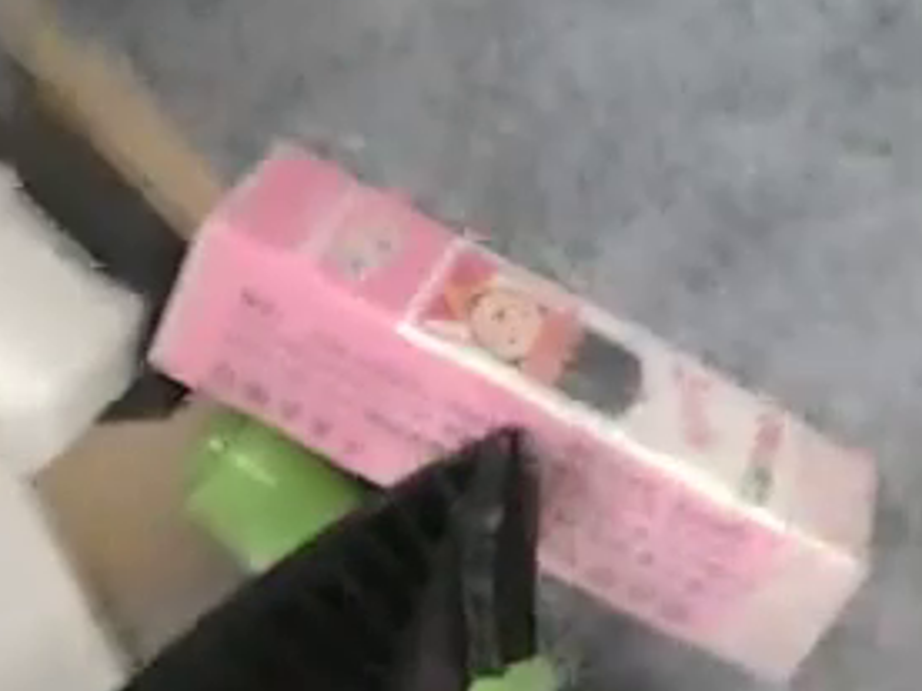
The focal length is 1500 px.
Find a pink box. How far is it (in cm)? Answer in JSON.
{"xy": [332, 315], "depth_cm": 12.0}
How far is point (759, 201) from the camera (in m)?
0.118
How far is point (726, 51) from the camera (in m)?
0.113
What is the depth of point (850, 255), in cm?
11.9
